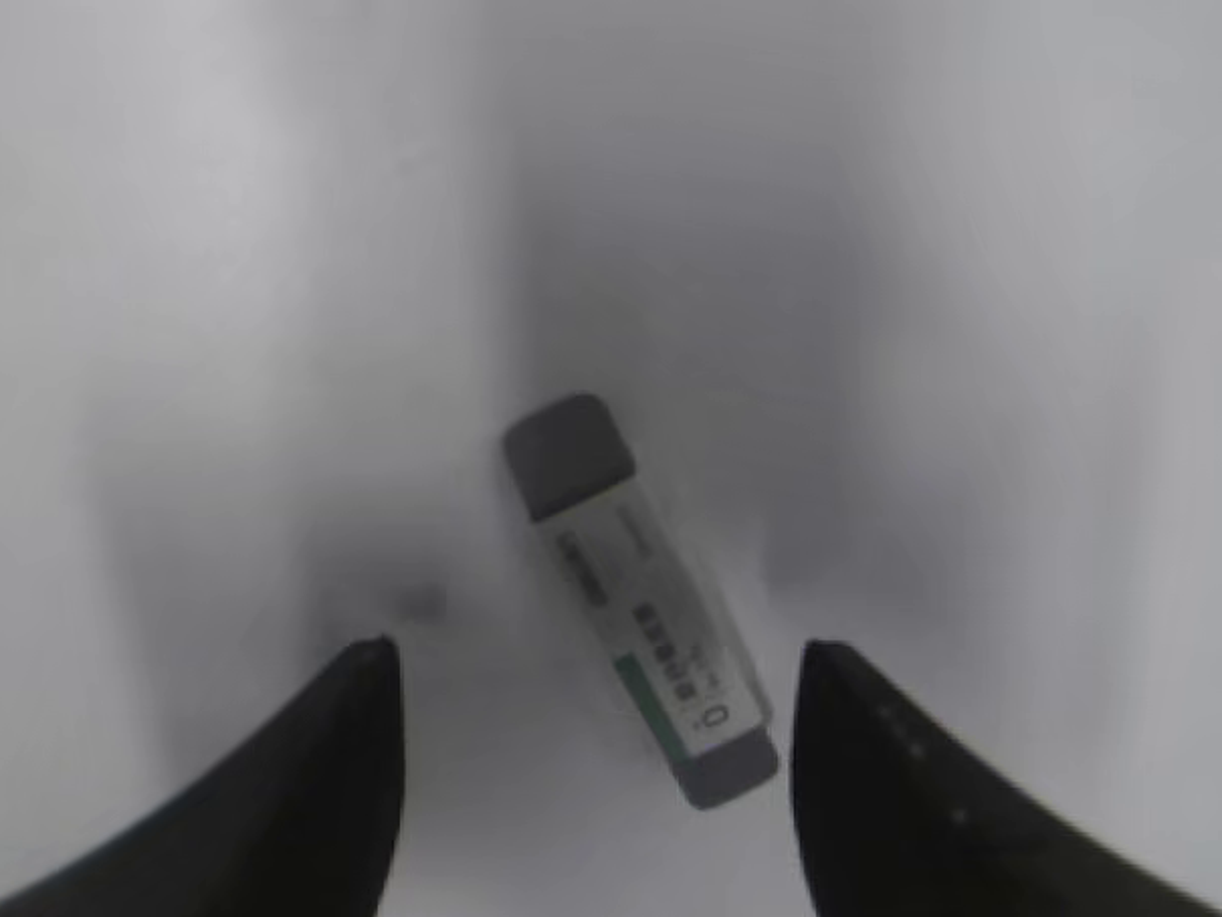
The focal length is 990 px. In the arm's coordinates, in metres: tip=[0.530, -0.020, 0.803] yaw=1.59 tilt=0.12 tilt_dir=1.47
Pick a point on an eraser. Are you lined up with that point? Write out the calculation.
Eraser: at (639, 598)
Going straight down, the gripper lands at: (577, 626)
Offset right in the image ~ 0.008 m
Offset up in the image ~ 0.004 m
Image right, in the arm's axes = (cos(yaw), sin(yaw)) = (cos(1.59), sin(1.59)) = (-0.019, 1.000)
Image up, in the arm's axes = (-sin(yaw), cos(yaw)) = (-1.000, -0.019)
Move = offset right * image right + offset up * image up = 0.008 * (-0.019, 1.000) + 0.004 * (-1.000, -0.019) = (-0.004, 0.008) m
Goal = tip + move = (0.530, -0.020) + (-0.004, 0.008) = (0.526, -0.012) m
Length of the move = sqrt((-0.004)**2 + 0.008**2) = 0.009 m
Lined up (within 0.02 m)? 0.009 < 0.02, so yes
